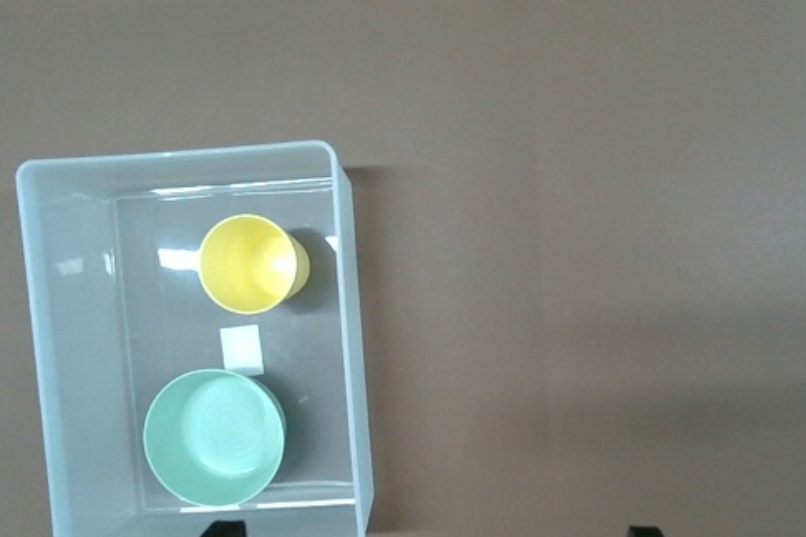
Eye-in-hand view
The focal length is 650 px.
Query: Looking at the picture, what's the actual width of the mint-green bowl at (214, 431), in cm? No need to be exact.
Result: 12 centimetres
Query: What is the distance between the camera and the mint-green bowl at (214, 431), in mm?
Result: 590 millimetres
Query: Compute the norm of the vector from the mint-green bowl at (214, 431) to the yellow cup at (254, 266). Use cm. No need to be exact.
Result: 16 centimetres
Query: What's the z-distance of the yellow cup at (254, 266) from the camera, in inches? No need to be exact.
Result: 22 inches
